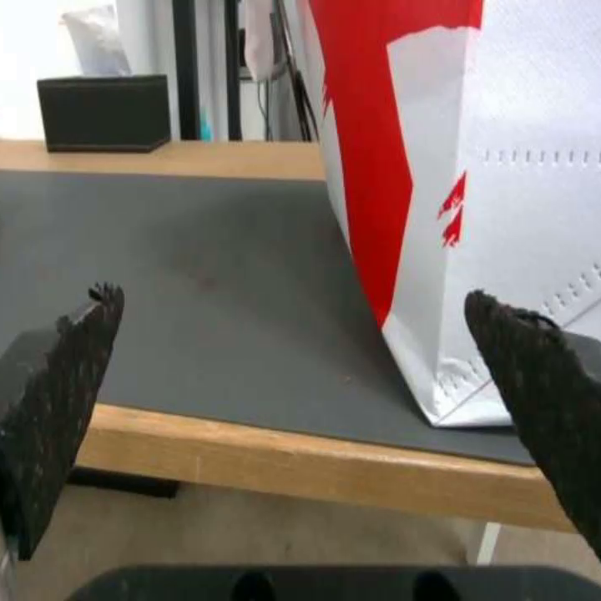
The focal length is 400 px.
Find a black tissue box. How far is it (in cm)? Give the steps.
Location: (91, 113)
Opposite edges: (41, 116), (168, 113)
Size in pixels = sqrt((168 - 41)**2 + (116 - 113)**2) = 127 px
Physical size ~ 22.6 cm
Depth = focal length * physical size / size in pixels = 400 * 22.6 / 127 = 71.2 cm
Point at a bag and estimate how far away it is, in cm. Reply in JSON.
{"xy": [489, 128], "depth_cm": 16.5}
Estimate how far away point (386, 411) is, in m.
0.216
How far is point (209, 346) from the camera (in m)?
0.263
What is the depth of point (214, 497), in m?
1.124
